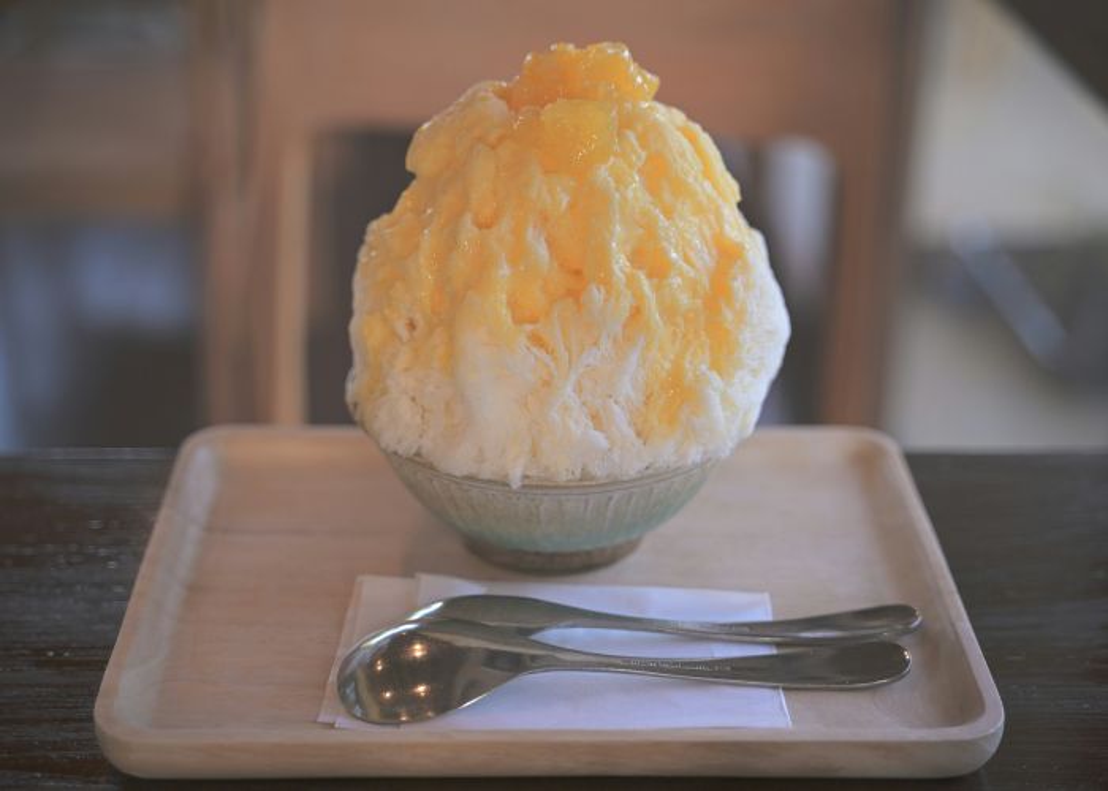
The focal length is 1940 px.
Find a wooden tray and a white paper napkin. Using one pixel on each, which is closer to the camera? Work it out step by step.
Wooden tray: at (355, 516), depth ≈ 71.7 cm
White paper napkin: at (584, 688), depth ≈ 61.2 cm
Depths: 61.2 < 71.7
Closer to the camera: white paper napkin
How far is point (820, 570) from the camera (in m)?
0.69
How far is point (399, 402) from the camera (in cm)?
63.0
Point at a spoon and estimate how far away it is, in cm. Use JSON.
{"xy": [499, 658], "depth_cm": 61.4}
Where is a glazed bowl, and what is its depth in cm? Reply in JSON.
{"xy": [550, 513], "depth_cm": 63.7}
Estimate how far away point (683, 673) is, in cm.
61.3
